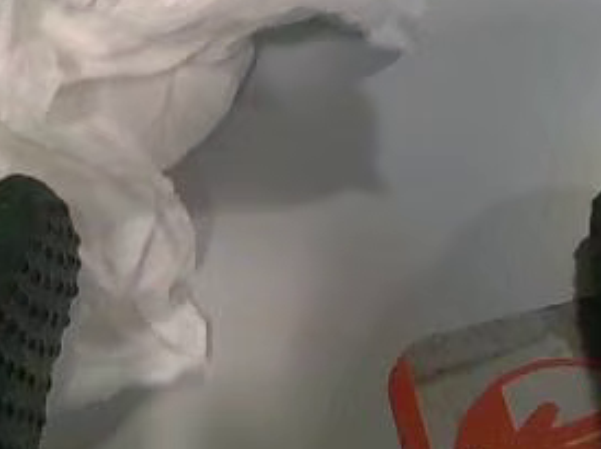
Pixel (472, 353) to pixel (121, 323), how far?
A: 2 cm
B: 4 cm
C: 9 cm
B: 4 cm
At what distance from the camera does pixel (220, 171) appear?
A: 8 cm
B: 13 cm
B: 13 cm
Using depth, how far is pixel (321, 320) from pixel (75, 42)?
A: 5 cm
B: 9 cm
A: 5 cm
How far are pixel (540, 292) and pixel (183, 154) from each other?
A: 11 cm
B: 5 cm
B: 5 cm
At what distance from the camera does pixel (121, 323) appear?
A: 5 cm
B: 11 cm
B: 11 cm
